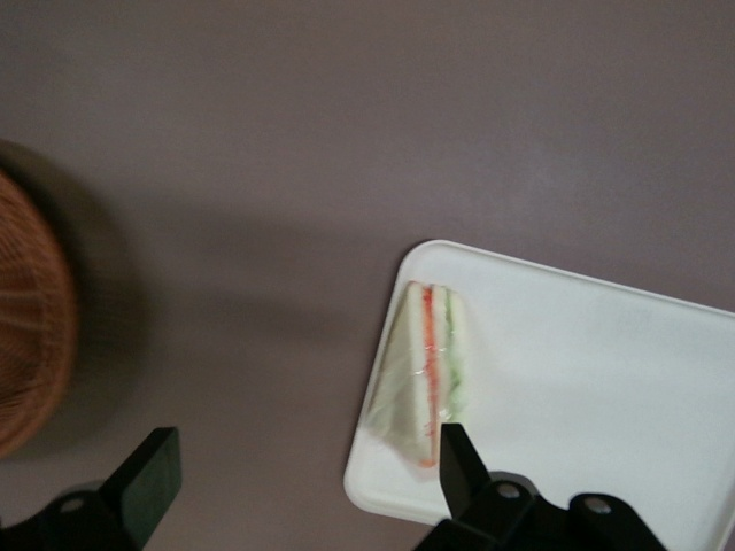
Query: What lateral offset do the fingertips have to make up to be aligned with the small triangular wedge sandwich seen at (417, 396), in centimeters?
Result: That's 5.6 centimeters right.
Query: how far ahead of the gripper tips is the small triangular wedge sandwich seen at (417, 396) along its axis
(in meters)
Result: Roughly 0.228 meters ahead of the tips.
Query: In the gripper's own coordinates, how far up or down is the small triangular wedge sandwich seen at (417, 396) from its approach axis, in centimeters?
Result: Shift 9.1 centimeters down.
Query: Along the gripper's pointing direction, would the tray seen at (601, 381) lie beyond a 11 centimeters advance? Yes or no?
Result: Yes
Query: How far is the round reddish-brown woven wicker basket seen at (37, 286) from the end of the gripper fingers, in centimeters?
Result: 34.2 centimeters away.
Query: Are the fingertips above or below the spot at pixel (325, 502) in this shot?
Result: In the shot, the fingertips are above the spot at pixel (325, 502).
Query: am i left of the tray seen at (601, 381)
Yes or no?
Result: Yes
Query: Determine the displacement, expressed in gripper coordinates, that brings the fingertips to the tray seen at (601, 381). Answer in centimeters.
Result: Move the gripper 22.4 centimeters right, 7.9 centimeters down and 23.1 centimeters forward.
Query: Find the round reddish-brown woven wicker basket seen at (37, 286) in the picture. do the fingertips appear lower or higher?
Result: The fingertips are lower in the picture.
